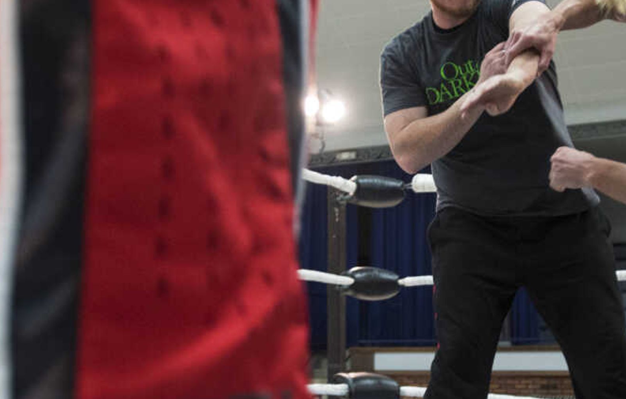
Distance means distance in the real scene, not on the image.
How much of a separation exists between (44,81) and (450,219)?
140 centimetres

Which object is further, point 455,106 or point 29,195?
point 455,106

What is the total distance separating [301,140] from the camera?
0.47 meters

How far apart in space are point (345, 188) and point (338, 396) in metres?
0.54

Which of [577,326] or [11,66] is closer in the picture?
[11,66]

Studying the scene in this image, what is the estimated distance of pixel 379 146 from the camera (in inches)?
358

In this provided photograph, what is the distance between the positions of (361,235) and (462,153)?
8.01 meters

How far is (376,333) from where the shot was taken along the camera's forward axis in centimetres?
1023

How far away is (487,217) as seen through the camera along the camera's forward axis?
1.68 m

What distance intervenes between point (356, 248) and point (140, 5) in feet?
32.5

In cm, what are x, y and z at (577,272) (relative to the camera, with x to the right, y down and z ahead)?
(48, 13, 159)

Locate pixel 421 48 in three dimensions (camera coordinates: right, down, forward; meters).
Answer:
(0.21, -0.29, 1.77)

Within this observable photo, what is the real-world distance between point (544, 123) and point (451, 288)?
35 cm

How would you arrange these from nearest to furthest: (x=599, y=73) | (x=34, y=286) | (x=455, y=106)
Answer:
(x=34, y=286) < (x=455, y=106) < (x=599, y=73)

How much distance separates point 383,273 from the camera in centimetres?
238

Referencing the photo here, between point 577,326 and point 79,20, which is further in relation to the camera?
point 577,326

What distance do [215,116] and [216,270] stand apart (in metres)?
0.07

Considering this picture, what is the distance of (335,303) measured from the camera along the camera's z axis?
252 centimetres

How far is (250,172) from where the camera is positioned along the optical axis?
0.42m

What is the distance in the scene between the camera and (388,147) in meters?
8.90

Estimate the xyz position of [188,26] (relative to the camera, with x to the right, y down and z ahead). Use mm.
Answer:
(-51, -72, 407)

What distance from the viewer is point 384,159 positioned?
30.6ft

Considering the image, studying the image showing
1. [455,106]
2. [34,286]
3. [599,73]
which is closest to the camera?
[34,286]
